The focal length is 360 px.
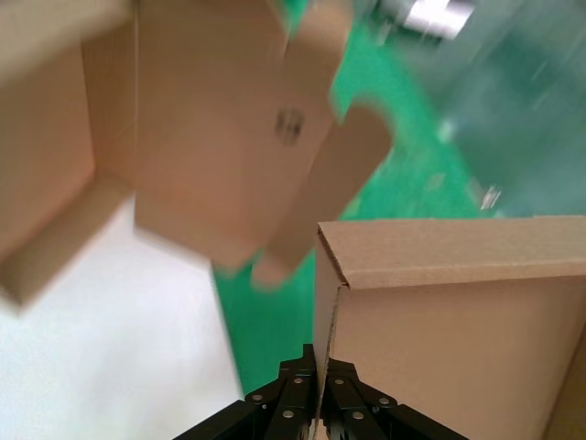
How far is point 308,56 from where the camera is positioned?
28.2cm

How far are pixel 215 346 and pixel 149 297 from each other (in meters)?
0.09

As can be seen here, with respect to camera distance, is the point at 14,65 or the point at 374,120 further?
the point at 374,120

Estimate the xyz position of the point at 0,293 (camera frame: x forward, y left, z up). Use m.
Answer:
(0.327, 0.272, -0.066)

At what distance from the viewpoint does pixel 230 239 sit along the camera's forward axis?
448 mm

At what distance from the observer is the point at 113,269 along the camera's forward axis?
38.1 cm

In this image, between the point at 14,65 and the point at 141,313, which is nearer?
the point at 14,65

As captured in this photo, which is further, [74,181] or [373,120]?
[74,181]

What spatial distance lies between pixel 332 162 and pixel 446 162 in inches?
19.10

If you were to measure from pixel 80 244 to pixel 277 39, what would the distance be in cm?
29.3

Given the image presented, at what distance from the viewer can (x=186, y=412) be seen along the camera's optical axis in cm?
33.3

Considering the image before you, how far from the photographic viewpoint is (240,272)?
0.43 m

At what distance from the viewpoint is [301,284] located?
0.45 m

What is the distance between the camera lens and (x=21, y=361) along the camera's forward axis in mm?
309

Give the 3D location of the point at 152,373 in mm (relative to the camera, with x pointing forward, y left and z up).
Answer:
(341, 136, -145)

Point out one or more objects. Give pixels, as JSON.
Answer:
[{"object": "thin cardboard wall", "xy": [440, 311]}]

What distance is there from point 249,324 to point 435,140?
22.21 inches

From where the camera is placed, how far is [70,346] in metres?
0.33
